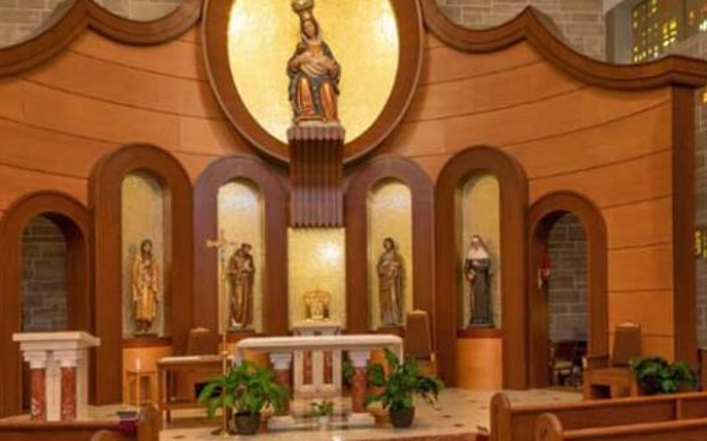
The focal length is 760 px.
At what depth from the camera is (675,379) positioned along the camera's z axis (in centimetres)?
702

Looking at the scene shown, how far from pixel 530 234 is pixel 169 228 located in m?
4.63

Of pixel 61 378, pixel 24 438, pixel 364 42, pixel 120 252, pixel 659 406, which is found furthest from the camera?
pixel 364 42

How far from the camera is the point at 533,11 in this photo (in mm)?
9969

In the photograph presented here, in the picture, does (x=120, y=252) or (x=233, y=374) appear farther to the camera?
(x=120, y=252)

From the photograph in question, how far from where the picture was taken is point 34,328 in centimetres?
1042

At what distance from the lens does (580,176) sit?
9526mm

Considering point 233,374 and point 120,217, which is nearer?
point 233,374

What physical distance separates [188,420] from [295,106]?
4409 millimetres

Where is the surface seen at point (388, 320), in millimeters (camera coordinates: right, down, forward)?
(467, 1375, 10388)

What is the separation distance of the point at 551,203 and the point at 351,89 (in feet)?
10.5

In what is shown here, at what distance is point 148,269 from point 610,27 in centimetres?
771

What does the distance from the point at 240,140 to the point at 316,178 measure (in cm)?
116

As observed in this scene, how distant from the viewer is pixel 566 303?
12665 millimetres

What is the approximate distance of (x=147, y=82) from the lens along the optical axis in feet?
31.4

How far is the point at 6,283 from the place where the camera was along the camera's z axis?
7846 millimetres

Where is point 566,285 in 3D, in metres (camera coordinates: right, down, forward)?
(3.51, 1.08, 12.73)

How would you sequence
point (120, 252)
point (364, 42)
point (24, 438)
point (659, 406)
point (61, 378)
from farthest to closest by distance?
point (364, 42)
point (120, 252)
point (61, 378)
point (659, 406)
point (24, 438)

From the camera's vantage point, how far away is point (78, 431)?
4.00 meters

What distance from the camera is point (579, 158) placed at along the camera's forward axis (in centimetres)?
957

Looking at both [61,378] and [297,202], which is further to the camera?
[297,202]

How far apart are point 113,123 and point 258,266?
2672 millimetres

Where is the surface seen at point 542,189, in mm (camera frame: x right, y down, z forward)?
(2405, -391, 9855)
